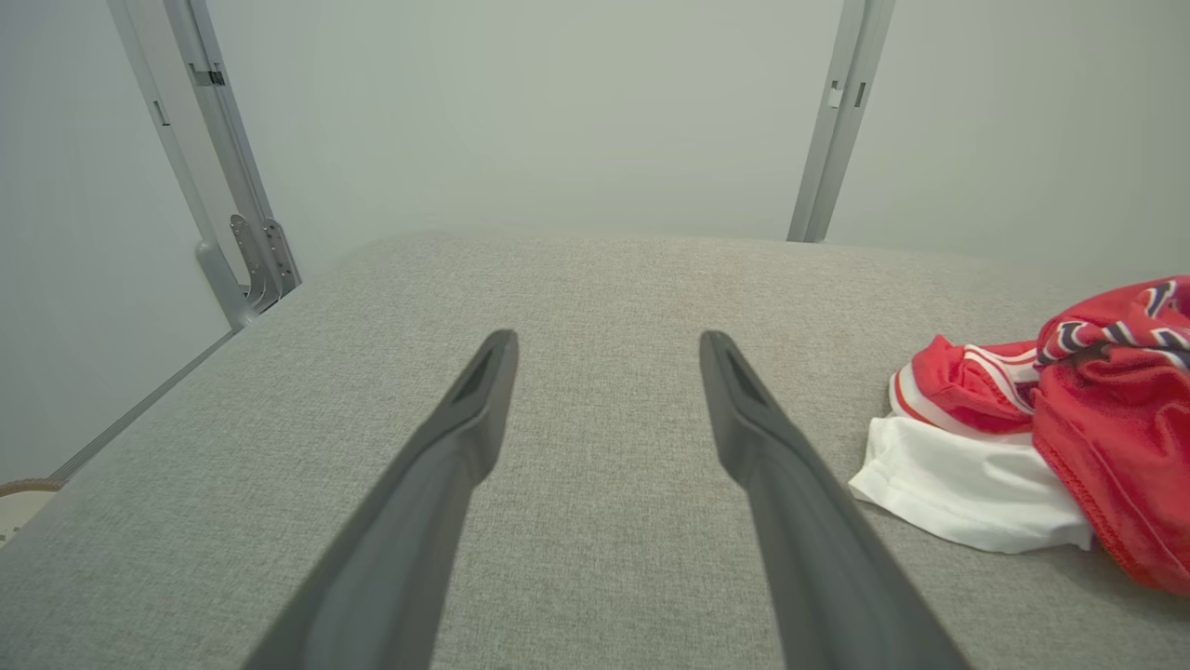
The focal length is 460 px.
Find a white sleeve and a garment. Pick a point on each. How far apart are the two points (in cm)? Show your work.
White sleeve: at (977, 489), depth ~ 19.8 cm
Garment: at (1084, 384), depth ~ 20.4 cm
Offset in the image plane ~ 7.6 cm
Depth offset = 20.4 - 19.8 = 0.6 cm
Distance = sqrt(offset in the image plane**2 + depth offset**2) = sqrt(7.6**2 + 0.6**2) = 7.6 cm
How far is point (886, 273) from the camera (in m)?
0.391
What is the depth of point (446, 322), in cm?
32.5
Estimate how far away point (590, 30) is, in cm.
60.3
